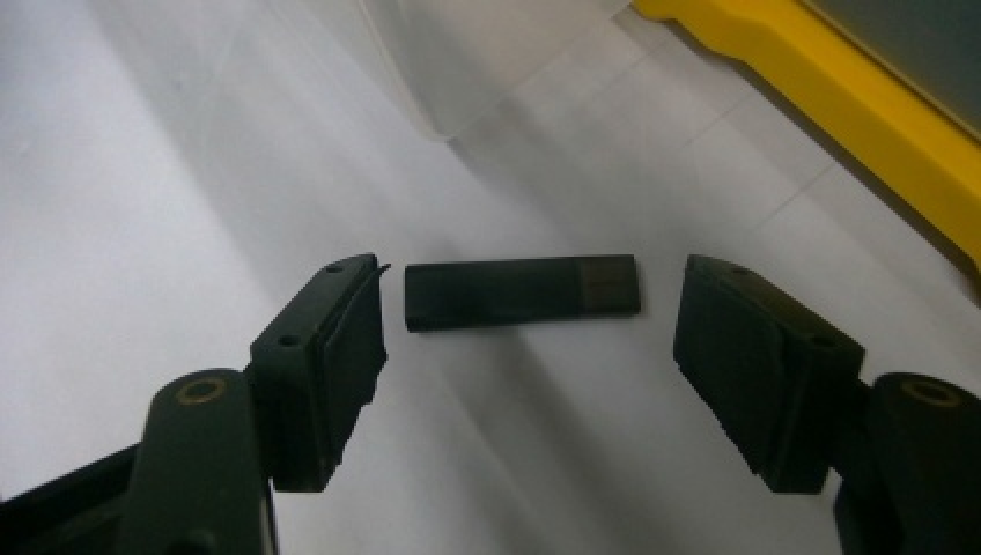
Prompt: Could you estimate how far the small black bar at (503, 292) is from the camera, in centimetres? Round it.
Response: 13 centimetres.

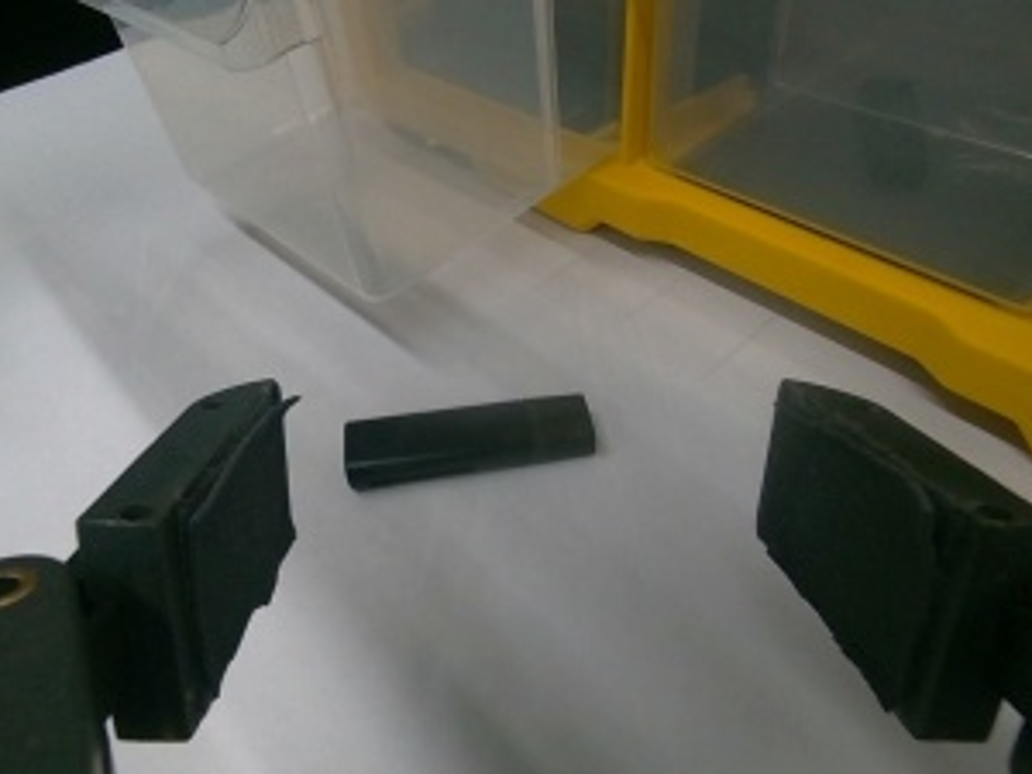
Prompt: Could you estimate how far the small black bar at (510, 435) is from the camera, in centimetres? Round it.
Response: 18 centimetres.

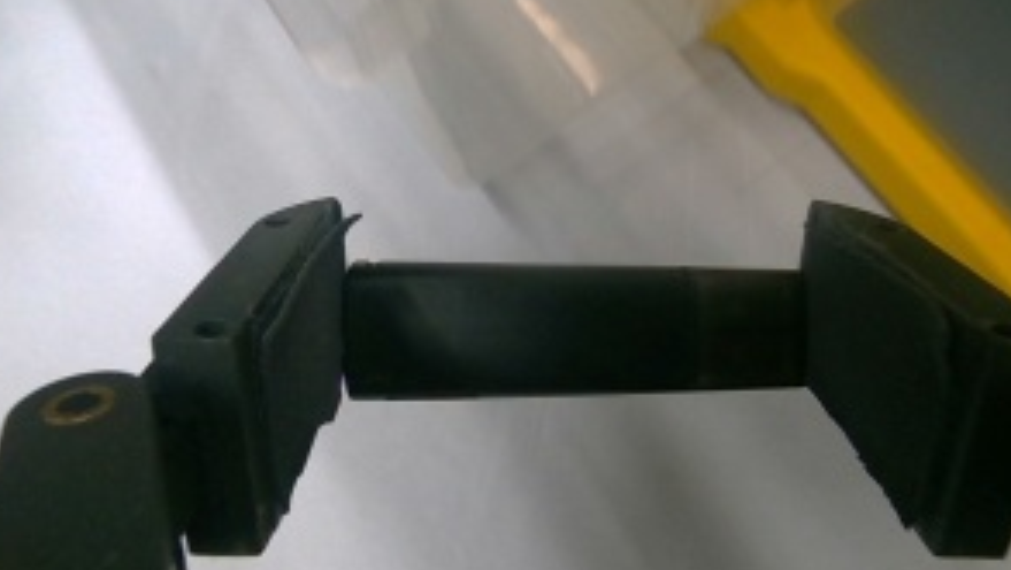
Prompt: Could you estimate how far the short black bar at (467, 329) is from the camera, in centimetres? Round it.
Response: 9 centimetres.

